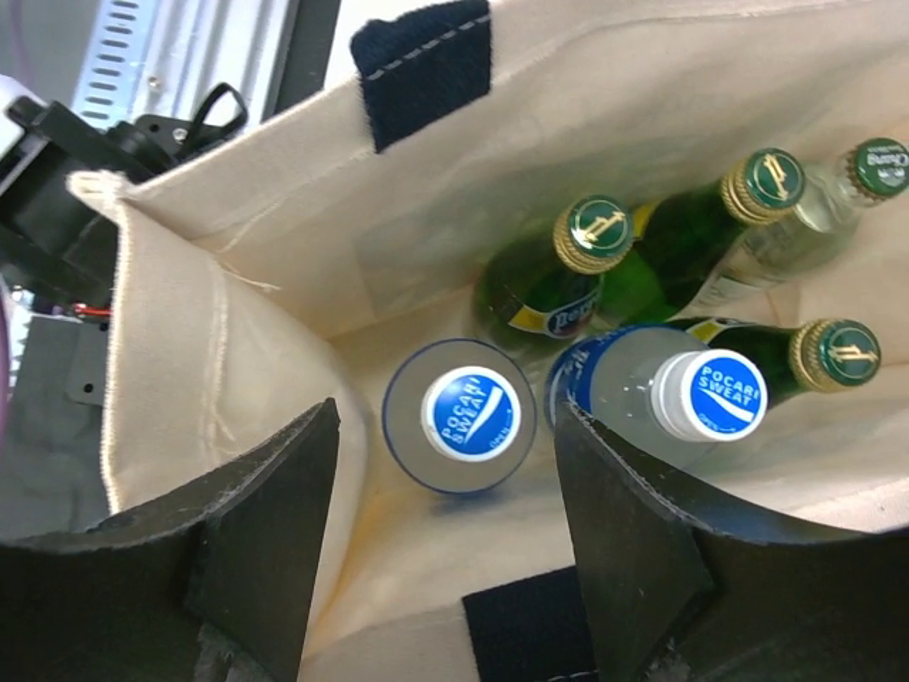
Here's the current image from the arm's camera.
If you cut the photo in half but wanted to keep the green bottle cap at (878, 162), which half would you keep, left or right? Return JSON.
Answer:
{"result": "right"}
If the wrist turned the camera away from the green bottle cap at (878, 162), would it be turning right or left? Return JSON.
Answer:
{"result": "left"}
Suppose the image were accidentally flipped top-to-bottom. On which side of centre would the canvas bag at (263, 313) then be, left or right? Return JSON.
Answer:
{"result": "left"}
